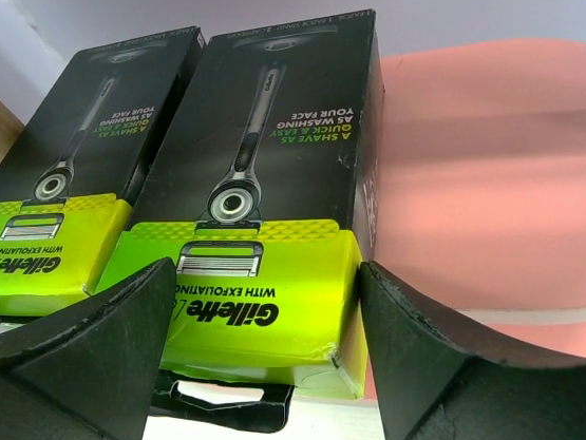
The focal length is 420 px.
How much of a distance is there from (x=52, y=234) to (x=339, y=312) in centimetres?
13.4

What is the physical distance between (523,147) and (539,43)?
0.285ft

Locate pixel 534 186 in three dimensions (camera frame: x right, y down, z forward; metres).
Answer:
(0.112, -0.016, 0.194)

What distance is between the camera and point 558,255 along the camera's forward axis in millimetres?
173

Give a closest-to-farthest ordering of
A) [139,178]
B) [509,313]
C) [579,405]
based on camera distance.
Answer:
[579,405] → [509,313] → [139,178]

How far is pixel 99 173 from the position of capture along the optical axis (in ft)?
0.638

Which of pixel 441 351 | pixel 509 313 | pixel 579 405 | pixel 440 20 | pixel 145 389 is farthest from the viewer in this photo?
pixel 440 20

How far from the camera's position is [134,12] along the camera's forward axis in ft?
1.185

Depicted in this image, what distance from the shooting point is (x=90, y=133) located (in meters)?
0.216

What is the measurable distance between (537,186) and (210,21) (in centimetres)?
29.5

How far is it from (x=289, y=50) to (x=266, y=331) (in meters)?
0.144

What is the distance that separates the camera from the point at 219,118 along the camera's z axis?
193 mm

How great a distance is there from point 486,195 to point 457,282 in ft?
0.158

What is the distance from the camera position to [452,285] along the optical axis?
0.177 meters

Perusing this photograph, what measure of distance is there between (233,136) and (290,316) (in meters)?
0.089

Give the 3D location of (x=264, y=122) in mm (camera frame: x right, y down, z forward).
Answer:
(-13, -43, 182)

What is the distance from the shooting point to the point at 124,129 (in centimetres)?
21.0

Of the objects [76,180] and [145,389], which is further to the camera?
[76,180]

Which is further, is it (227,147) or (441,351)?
(227,147)

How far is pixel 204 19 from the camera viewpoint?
358 millimetres

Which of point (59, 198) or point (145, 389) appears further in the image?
point (59, 198)

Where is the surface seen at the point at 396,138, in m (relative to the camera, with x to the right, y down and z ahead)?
(0.058, -0.046, 0.235)

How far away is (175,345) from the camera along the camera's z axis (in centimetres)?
13.7
